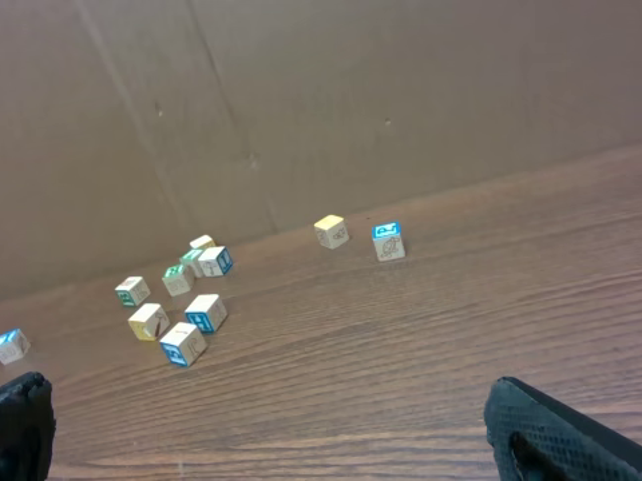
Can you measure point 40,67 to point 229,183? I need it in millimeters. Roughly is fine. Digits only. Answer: 309
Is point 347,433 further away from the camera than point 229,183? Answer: No
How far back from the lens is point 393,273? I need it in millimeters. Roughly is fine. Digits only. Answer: 468
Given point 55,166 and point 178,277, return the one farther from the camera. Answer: point 55,166
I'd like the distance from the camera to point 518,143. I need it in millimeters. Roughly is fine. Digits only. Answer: 561
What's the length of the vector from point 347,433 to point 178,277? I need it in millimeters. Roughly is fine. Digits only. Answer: 337
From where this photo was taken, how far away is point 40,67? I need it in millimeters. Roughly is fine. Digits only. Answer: 569
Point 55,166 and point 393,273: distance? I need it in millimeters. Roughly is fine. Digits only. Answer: 546
